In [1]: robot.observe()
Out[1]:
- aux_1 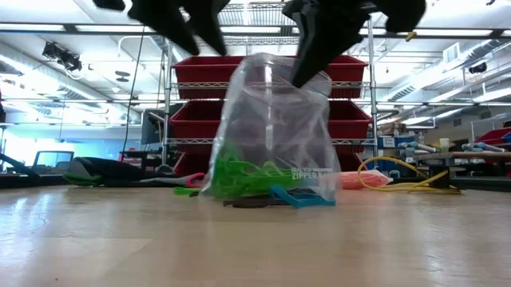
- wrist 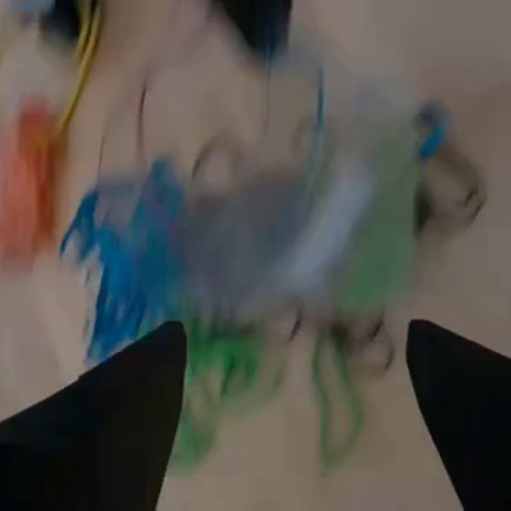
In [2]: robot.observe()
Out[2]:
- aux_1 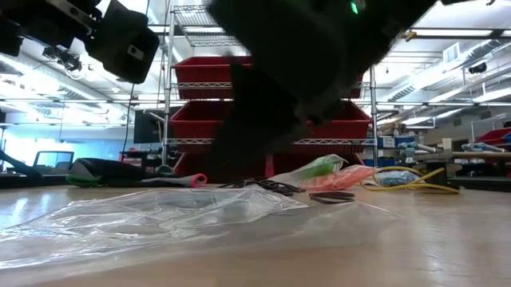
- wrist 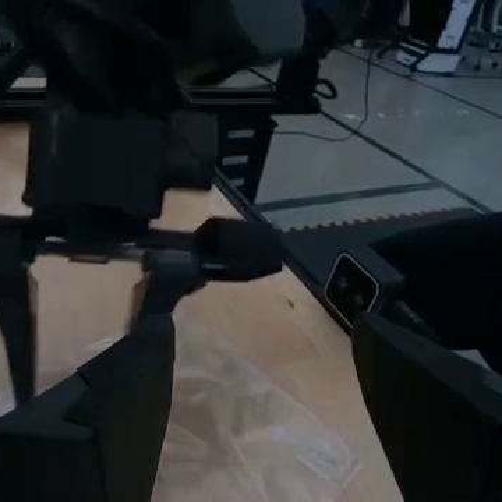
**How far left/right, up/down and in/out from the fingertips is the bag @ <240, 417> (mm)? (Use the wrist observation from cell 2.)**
left 4 mm, down 122 mm and forward 117 mm

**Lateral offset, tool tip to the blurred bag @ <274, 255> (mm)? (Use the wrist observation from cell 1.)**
left 3 mm

